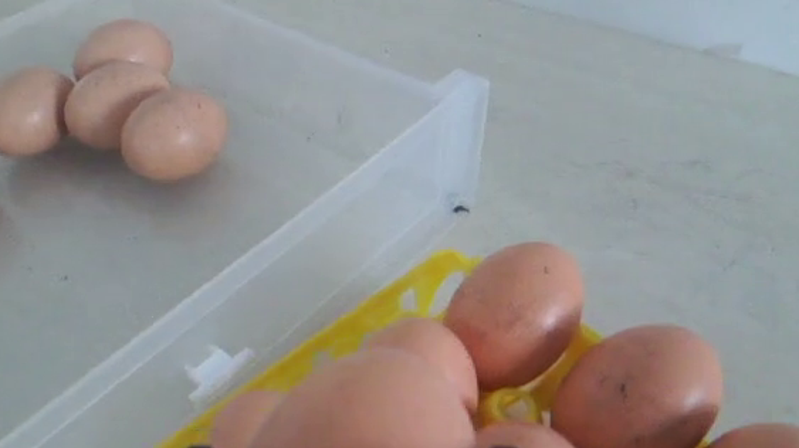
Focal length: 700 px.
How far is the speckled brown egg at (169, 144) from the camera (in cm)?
34.6
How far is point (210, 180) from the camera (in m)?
0.38
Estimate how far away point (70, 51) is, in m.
0.41
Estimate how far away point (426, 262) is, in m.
0.29
